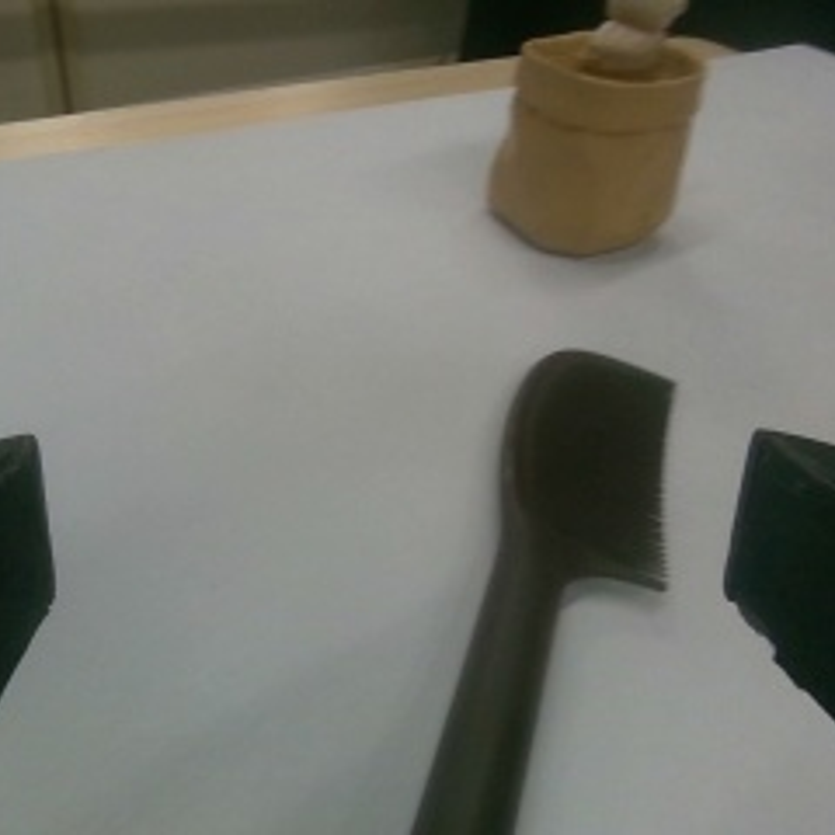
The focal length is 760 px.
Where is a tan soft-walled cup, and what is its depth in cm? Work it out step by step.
Location: (586, 165)
Opposite edges: (513, 124), (679, 164)
Apparent size = √((679 − 513)² + (164 − 124)²) = 171 px
Actual size ≈ 7.3 cm
Distance from the camera = focal length × actual size / apparent size = 760 × 7.3 / 171 = 32.4 cm
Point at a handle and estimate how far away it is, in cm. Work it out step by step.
Location: (474, 784)
Opposite edges: (456, 687), (536, 711)
Apparent size = √((536 − 456)² + (711 − 687)²) = 84 px
Actual size ≈ 1.9 cm
Distance from the camera = focal length × actual size / apparent size = 760 × 1.9 / 84 = 17.2 cm
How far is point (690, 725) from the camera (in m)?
0.18
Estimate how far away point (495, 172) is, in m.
0.35
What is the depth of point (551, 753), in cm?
17.7
